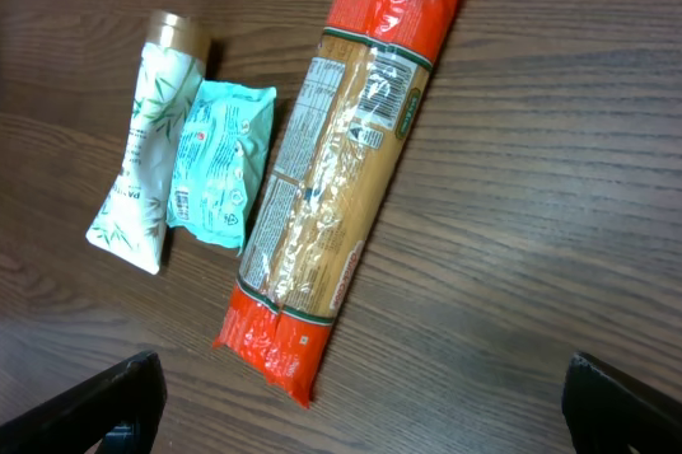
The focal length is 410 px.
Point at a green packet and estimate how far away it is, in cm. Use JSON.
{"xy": [219, 167], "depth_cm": 31.8}
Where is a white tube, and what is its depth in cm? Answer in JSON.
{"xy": [129, 227], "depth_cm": 35.0}
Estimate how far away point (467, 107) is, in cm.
26.8
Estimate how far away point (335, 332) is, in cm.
29.7
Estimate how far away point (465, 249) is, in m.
0.263
